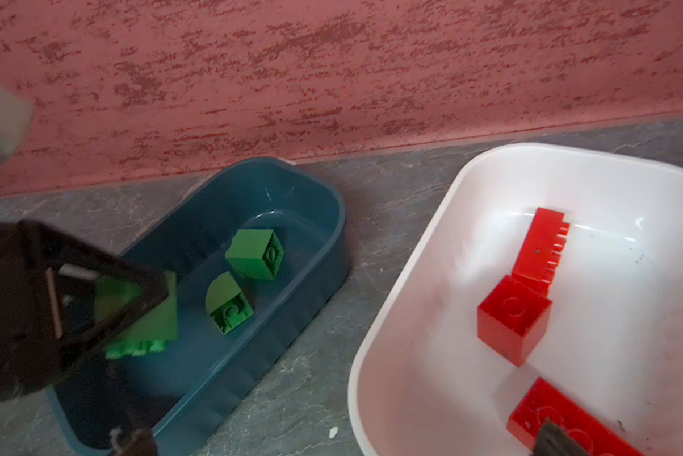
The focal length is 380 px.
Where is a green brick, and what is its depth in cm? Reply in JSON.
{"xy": [256, 251], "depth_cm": 34.2}
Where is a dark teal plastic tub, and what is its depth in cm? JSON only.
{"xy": [188, 403], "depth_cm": 23.3}
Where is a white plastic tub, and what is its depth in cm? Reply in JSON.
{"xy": [642, 348], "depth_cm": 24.4}
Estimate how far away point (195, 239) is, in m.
0.379
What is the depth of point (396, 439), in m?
0.241
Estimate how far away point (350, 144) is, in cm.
47.7
